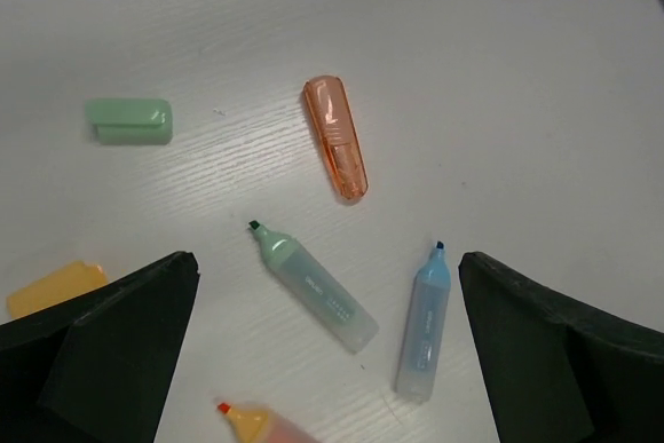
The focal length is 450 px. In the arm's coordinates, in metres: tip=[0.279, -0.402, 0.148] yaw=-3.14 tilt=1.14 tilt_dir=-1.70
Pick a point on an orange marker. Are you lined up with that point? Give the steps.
Orange marker: at (276, 442)
Spot straight below the gripper: (276, 287)
Error right in the image ~ 0.002 m
Error up in the image ~ -0.087 m
Image right, in the arm's axes = (cos(yaw), sin(yaw)) = (cos(-3.14), sin(-3.14)) = (-1.000, -0.002)
Image up, in the arm's axes = (-sin(yaw), cos(yaw)) = (0.002, -1.000)
Move = error right * image right + error up * image up = 0.002 * (-1.000, -0.002) + (-0.087) * (0.002, -1.000) = (-0.002, 0.087) m
Target = tip + move = (0.279, -0.402) + (-0.002, 0.087) = (0.277, -0.315) m
Distance to move = sqrt((-0.002)**2 + 0.087**2) = 0.087 m
Lined up (within 0.02 m)? 0.087 >= 0.02, so no
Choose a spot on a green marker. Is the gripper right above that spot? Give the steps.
Green marker: at (286, 256)
Spot straight below the gripper: (276, 287)
Error right in the image ~ 0.005 m
Error up in the image ~ 0.018 m
Image right, in the arm's axes = (cos(yaw), sin(yaw)) = (cos(-3.14), sin(-3.14)) = (-1.000, -0.002)
Image up, in the arm's axes = (-sin(yaw), cos(yaw)) = (0.002, -1.000)
Move = error right * image right + error up * image up = 0.005 * (-1.000, -0.002) + 0.018 * (0.002, -1.000) = (-0.005, -0.018) m
Target = tip + move = (0.279, -0.402) + (-0.005, -0.018) = (0.274, -0.420) m
Distance to move = sqrt((-0.005)**2 + (-0.018)**2) = 0.019 m
Lined up (within 0.02 m)? 0.019 < 0.02, so yes
